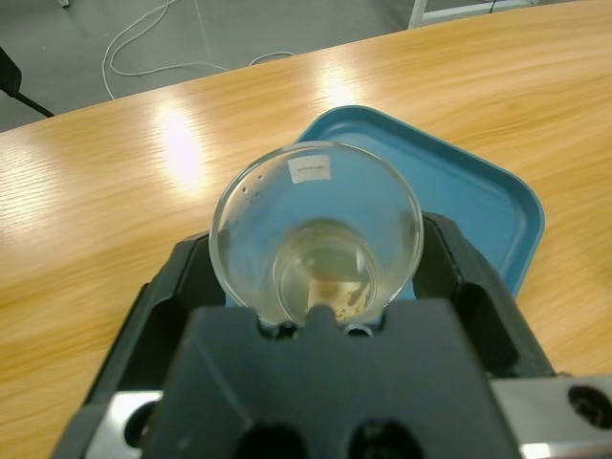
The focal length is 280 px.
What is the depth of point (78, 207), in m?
0.201
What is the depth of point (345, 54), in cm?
26.0
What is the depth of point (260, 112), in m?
0.234
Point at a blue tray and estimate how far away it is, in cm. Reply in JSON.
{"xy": [498, 212], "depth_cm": 19.2}
